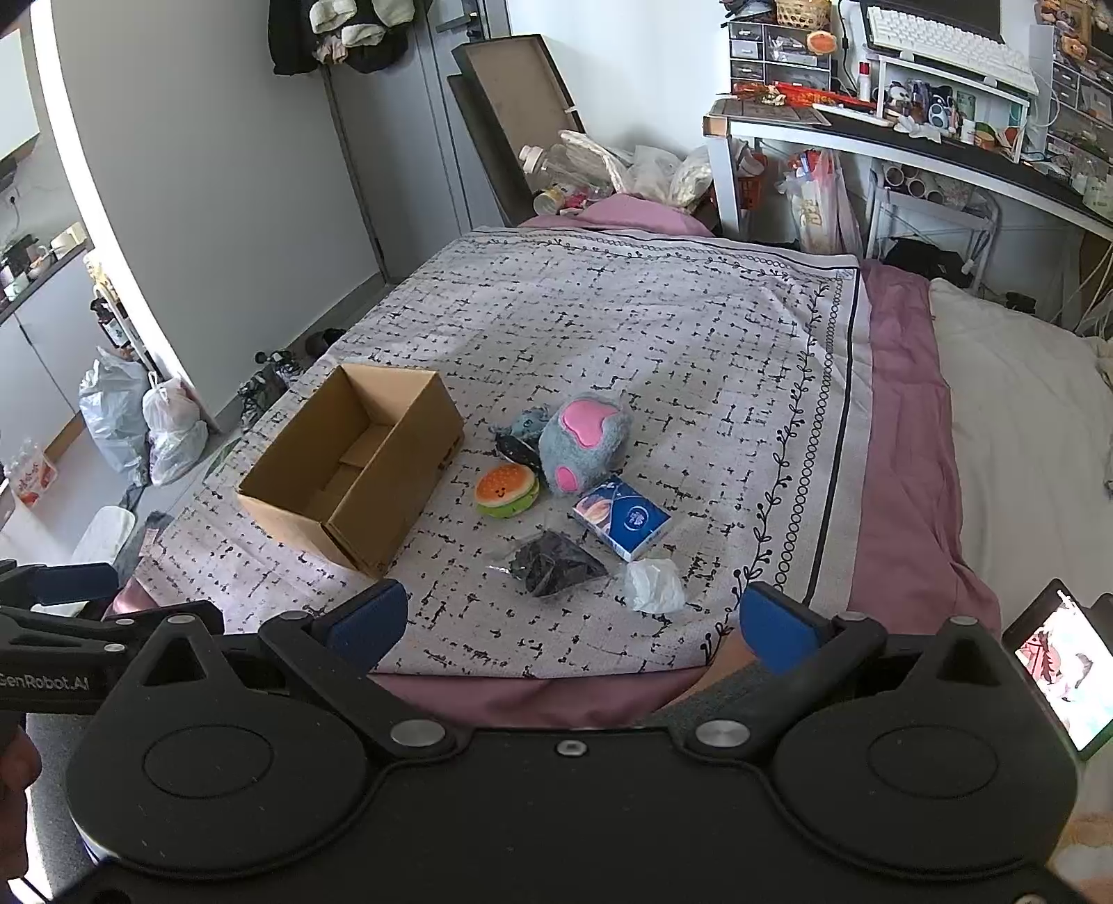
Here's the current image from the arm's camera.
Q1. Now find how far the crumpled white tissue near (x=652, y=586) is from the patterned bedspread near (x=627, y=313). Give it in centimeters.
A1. As the crow flies, the patterned bedspread to the crumpled white tissue is 42.9 cm.

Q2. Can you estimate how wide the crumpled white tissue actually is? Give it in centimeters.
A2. The physical width of the crumpled white tissue comes out to 4.9 cm.

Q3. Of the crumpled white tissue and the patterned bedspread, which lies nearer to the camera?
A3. Between the crumpled white tissue and the patterned bedspread, the one closer to the camera is the crumpled white tissue.

